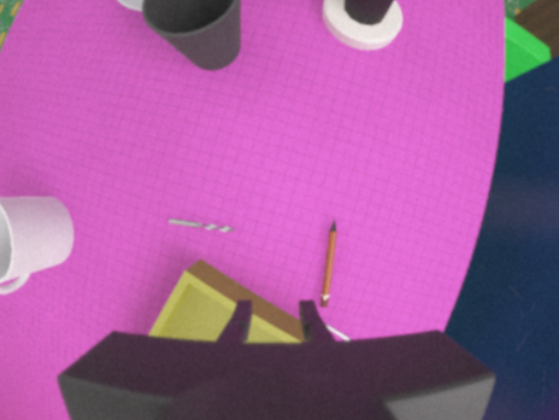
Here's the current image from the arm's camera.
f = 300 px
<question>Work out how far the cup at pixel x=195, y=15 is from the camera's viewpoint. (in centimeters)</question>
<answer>Roughly 26 centimeters.</answer>
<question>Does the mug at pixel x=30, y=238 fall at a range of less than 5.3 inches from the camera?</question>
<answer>no</answer>
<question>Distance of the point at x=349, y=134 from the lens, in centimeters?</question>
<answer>It's roughly 30 centimeters from the lens.</answer>
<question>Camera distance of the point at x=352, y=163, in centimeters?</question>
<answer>Around 30 centimeters.</answer>
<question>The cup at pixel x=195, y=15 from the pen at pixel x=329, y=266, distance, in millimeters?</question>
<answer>That's roughly 295 millimeters.</answer>
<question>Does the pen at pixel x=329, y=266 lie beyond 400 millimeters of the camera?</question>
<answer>no</answer>
